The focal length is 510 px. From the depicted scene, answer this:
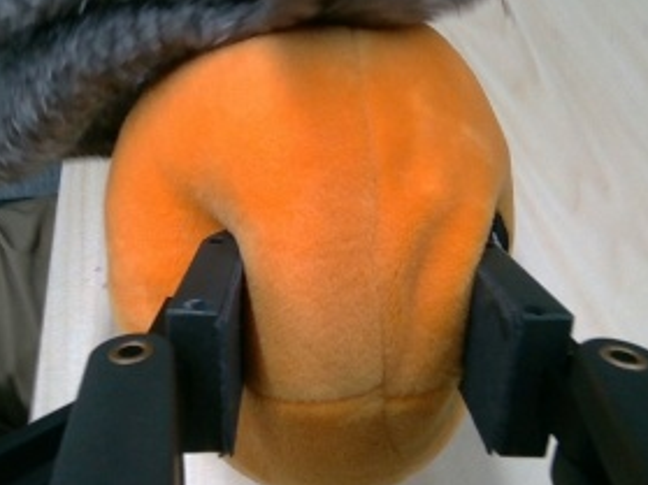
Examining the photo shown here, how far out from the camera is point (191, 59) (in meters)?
0.10

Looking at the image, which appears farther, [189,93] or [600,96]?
[600,96]

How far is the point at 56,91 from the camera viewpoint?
107mm

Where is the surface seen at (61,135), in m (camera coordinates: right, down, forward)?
(-0.062, -0.025, 0.115)

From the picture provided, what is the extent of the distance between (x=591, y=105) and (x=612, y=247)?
92 millimetres

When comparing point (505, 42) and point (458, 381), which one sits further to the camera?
point (505, 42)

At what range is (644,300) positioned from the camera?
0.718 feet

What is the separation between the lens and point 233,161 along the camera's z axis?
3.25 inches

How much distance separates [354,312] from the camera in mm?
81

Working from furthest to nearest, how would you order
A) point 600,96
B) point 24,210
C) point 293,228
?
point 24,210 > point 600,96 > point 293,228

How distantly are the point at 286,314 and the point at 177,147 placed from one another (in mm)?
36

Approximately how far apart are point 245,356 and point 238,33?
56 mm

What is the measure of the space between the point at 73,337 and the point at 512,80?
0.26 meters

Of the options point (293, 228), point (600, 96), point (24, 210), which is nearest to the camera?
point (293, 228)

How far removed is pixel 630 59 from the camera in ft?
1.00

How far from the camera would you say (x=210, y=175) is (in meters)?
0.08

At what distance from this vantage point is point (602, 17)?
1.065ft

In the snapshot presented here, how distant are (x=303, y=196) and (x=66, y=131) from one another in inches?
2.70

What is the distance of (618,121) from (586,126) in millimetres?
19

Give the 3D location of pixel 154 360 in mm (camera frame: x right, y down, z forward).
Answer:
(-22, 15, 65)

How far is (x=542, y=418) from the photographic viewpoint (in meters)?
0.08

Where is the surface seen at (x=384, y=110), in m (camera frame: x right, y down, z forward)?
(0.010, -0.021, 0.081)
